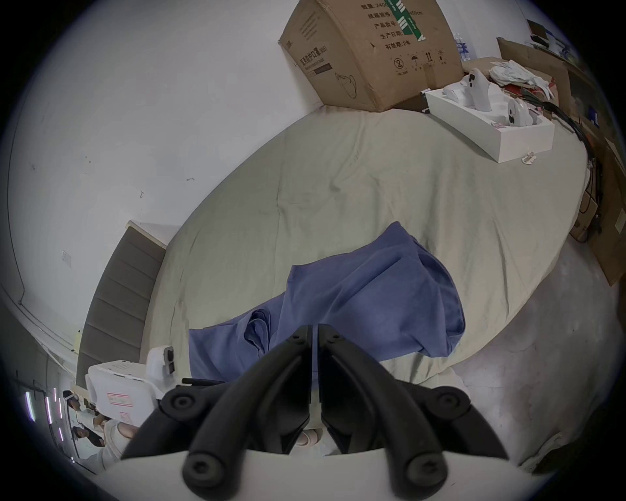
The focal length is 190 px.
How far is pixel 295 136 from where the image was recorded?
718mm

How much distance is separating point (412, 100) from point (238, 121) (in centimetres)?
88.6

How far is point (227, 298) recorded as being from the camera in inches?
14.27

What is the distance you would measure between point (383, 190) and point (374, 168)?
73mm

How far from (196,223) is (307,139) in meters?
0.69

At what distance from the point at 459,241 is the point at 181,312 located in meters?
0.69

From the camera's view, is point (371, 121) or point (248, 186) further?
point (248, 186)

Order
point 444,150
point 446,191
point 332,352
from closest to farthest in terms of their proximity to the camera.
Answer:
point 332,352 → point 446,191 → point 444,150

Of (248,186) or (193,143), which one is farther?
(193,143)

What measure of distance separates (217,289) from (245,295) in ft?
0.40

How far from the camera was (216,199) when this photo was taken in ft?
2.76

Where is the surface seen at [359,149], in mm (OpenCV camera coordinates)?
(114, -248, 400)

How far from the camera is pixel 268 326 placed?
258 millimetres

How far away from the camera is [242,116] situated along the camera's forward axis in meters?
0.82

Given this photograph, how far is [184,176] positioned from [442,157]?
1278 millimetres

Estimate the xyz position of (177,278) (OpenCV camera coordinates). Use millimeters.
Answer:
(-561, 112, 629)

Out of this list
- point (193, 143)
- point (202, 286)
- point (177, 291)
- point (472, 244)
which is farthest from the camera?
point (193, 143)

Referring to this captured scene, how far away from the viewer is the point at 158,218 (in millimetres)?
1027

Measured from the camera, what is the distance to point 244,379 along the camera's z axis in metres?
0.06

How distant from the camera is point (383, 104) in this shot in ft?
1.51

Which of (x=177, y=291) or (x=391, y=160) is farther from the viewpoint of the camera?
(x=177, y=291)

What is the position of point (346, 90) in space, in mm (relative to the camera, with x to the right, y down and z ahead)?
(133, -636, 547)

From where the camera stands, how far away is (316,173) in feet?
1.43
